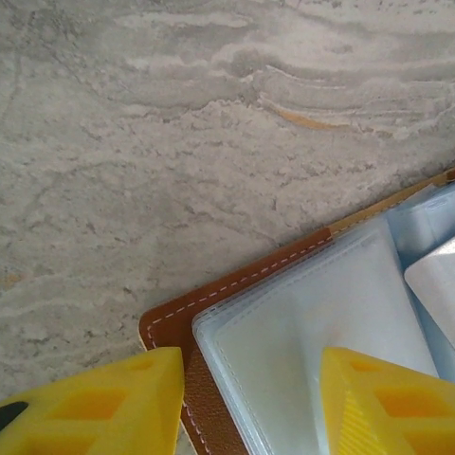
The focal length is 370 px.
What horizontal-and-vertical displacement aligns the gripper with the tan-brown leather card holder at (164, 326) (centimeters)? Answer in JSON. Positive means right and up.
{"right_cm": -2.2, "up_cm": 0.8}
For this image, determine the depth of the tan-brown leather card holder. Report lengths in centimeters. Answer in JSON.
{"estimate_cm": 9.4}
